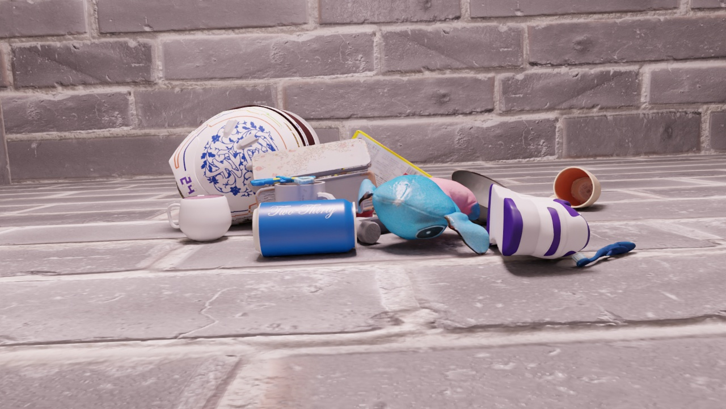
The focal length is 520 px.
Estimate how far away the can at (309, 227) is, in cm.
76.4
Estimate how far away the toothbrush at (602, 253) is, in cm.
66.2
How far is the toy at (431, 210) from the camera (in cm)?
79.9
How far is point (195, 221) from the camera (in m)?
0.883
